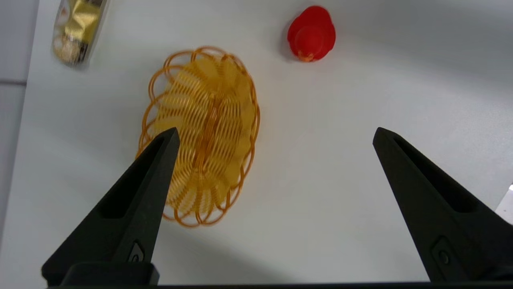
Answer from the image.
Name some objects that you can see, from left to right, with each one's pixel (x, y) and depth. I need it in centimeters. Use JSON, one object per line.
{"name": "gold snack packet", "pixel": [76, 25], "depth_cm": 29.4}
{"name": "yellow wicker basket", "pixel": [207, 93], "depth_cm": 28.0}

